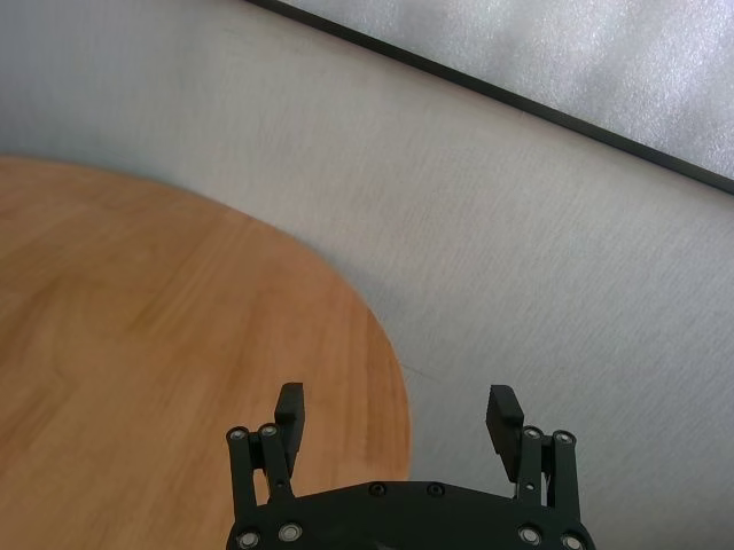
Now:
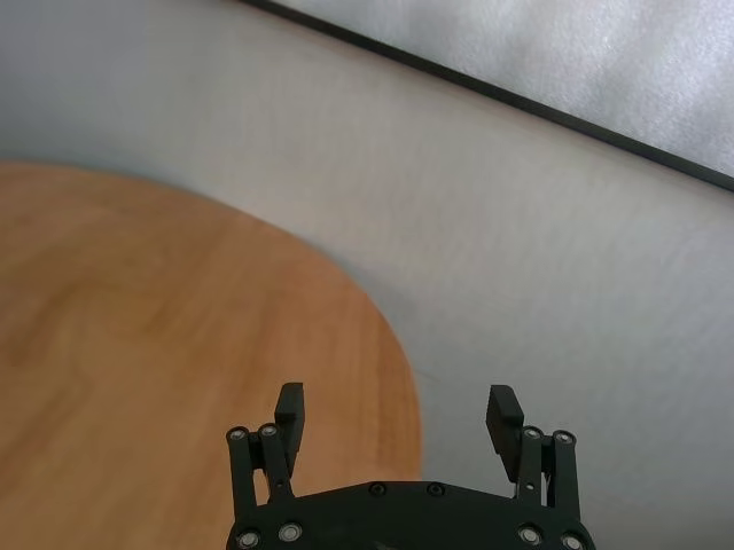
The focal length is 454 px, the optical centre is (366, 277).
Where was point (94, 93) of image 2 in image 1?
[79, 86]
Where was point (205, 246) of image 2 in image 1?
[193, 243]
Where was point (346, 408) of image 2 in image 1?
[335, 405]
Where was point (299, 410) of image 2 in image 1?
on the gripper
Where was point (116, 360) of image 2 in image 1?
[100, 358]
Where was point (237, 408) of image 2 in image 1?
[224, 406]
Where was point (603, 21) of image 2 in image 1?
[592, 17]
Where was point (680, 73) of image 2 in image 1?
[667, 71]
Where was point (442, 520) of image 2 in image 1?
on the gripper
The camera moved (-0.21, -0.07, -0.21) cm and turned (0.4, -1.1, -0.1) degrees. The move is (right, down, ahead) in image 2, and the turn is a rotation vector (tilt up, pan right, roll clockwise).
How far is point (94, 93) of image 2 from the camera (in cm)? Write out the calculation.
Same point in image 1: (79, 86)
Lens distortion: small
With the camera's turn undone = (79, 86) rotated by (-0.4, 1.1, 0.1) degrees = (92, 91)
Shift in x = 92 - 94 = -2 px, too small to triangulate
Depth ≈ 59.7 cm
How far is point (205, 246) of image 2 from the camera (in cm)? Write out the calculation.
Same point in image 1: (193, 243)
Lens distortion: small
With the camera's turn undone = (193, 243) rotated by (-0.4, 1.1, 0.1) degrees = (203, 246)
Shift in x = 203 - 205 = -2 px, too small to triangulate
Depth ≈ 49.6 cm
